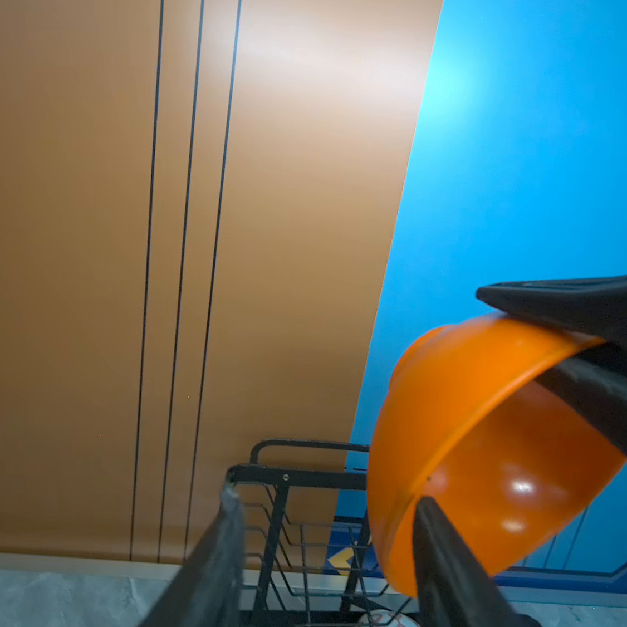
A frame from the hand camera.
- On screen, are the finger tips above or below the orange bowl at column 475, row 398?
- Below.
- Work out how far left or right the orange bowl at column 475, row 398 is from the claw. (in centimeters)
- Right by 3.7 cm.
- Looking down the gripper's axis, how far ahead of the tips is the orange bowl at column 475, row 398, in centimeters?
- 1.2 cm.
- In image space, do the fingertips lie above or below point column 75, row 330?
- Below.
